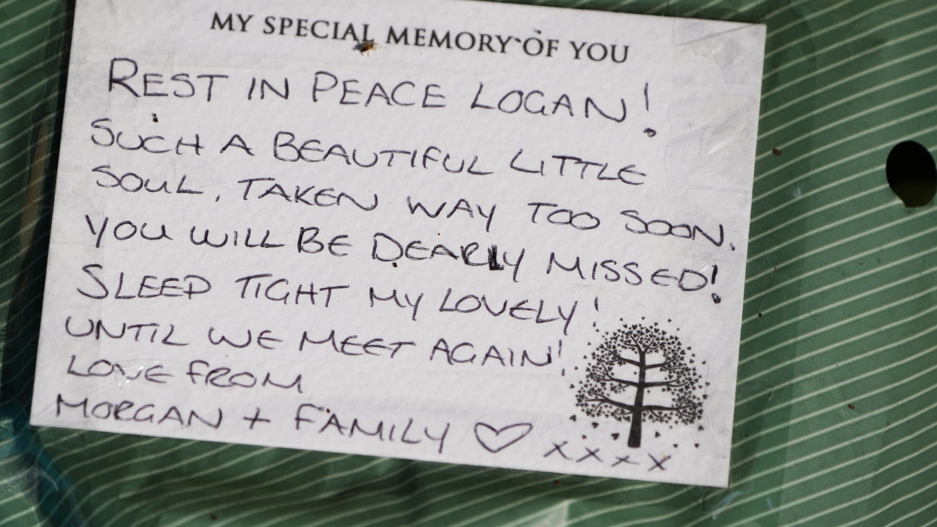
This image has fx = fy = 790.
Seen from the camera, the handwritten note lies at a depth of 0.120 meters.
The distance between the lens and the surface at (5,271) is 0.120 meters.
Measured from the camera, the surface at (455,96) is 0.120 meters away.
Straight-line distance, the surface at (455,96) to the handwritten note at pixel (402,225): 0.021 meters.
Taking depth into account, the surface at (455,126) and the surface at (5,271) are 0.072 meters apart.
